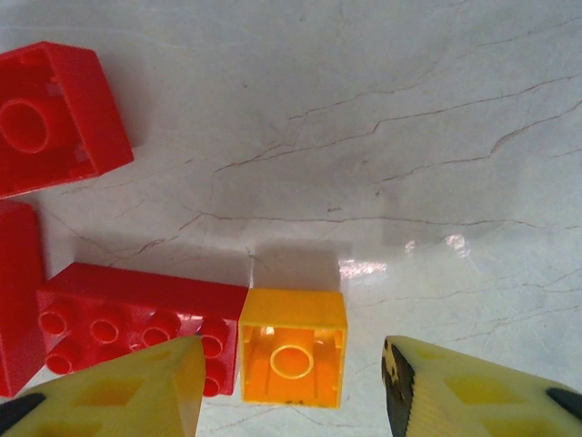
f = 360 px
Jaw opening for the orange lego @ (294, 330)?
(A) 31mm (B) 45mm

A

What is the distance between the camera and the orange lego @ (294, 330)?
(A) 50mm (B) 109mm

B

